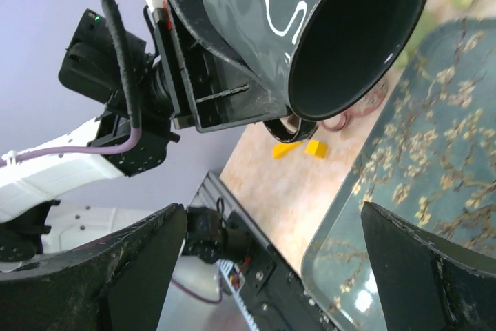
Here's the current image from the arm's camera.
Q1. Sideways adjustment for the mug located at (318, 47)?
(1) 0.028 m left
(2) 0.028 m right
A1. 2

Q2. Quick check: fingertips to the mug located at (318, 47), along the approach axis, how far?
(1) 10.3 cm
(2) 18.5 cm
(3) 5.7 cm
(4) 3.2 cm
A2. 1

